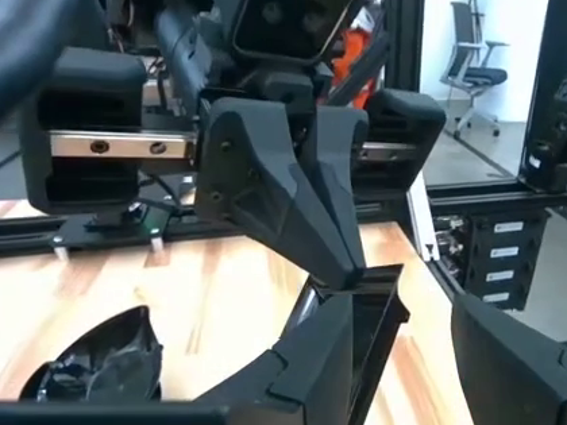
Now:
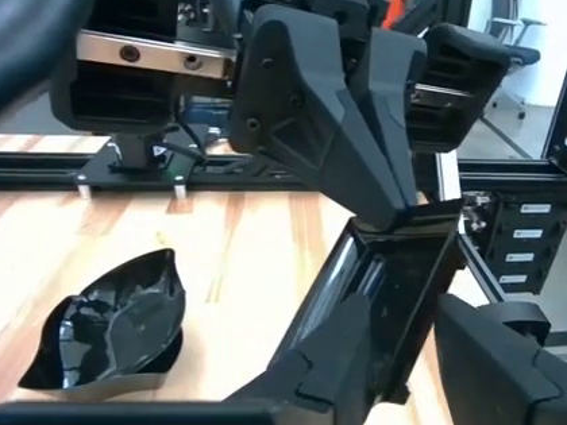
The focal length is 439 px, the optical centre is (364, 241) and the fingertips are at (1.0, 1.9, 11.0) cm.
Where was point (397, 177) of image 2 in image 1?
[346, 242]
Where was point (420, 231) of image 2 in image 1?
[369, 288]
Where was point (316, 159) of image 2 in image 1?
[275, 226]
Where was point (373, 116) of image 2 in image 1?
[322, 186]
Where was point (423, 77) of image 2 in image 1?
[369, 136]
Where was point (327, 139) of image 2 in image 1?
[283, 210]
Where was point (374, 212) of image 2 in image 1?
[328, 274]
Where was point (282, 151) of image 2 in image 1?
[245, 218]
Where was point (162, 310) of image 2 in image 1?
[141, 367]
